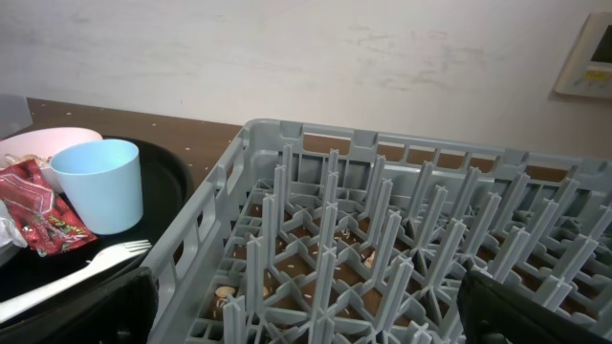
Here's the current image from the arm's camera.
If the fork at [120, 252] were pushed a little toward the left edge of the frame, would it get farther from the centre?
Yes

Shifting the gripper to the camera's left: is that moving closer to the red wrapper at [54, 230]?
Yes

If the image were mistakenly rotated 180 degrees, which side of centre would the red wrapper at [54, 230] land on, right or left?
Right

